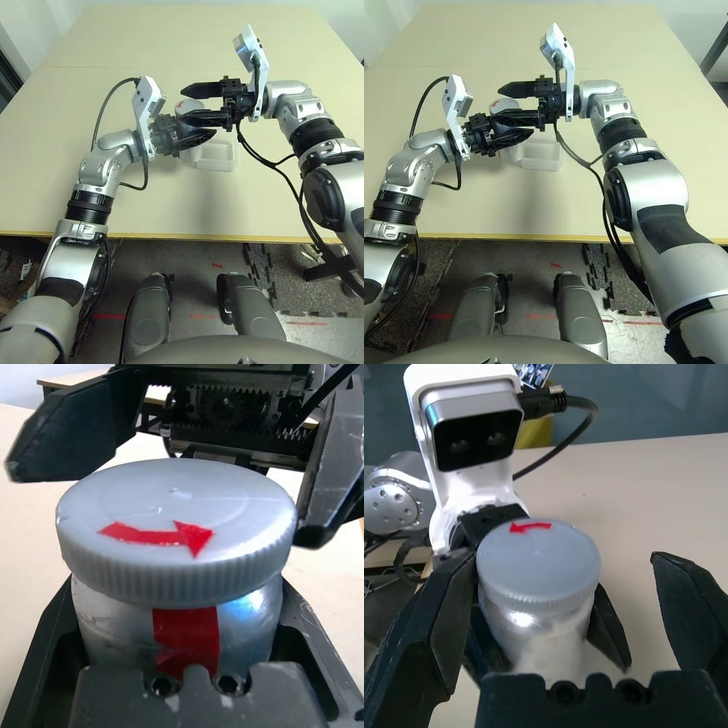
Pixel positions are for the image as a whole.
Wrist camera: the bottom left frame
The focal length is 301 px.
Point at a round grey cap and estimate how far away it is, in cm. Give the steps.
Location: (176, 535)
Edge pixels: (57, 533), (292, 533)
Span in pixels = 292 − 57 = 235 px
Physical span ≈ 5.9 cm
Depth = focal length × physical span / span in pixels = 301 × 5.9 / 235 = 7.6 cm
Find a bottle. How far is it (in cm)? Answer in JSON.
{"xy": [176, 613], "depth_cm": 7.2}
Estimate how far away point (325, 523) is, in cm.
7.5
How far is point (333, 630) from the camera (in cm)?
28.9
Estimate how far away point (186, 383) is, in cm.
14.2
